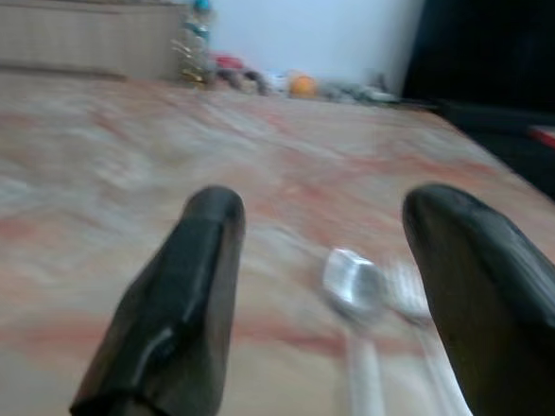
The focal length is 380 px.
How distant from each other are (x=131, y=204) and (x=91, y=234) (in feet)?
0.200

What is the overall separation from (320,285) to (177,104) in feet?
1.912

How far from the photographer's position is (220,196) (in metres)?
0.094

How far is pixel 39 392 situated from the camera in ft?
0.662

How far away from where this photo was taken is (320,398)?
0.215 m

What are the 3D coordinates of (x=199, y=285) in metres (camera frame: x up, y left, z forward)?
(-0.013, 0.013, 0.061)

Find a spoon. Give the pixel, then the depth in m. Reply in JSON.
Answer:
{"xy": [352, 281], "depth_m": 0.305}

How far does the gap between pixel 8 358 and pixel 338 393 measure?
0.632ft

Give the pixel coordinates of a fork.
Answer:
[407,288]

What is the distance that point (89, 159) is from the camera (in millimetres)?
472

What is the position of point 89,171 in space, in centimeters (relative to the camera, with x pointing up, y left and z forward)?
(4.3, 22.3, 44.3)

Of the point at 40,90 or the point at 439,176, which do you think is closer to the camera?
the point at 439,176

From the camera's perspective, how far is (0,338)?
23.0 centimetres

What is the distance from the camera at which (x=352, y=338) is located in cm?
25.5

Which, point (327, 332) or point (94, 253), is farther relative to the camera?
point (94, 253)

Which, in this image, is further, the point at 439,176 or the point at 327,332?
the point at 439,176

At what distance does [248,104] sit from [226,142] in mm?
269

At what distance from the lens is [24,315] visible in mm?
246

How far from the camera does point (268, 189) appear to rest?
0.440 m
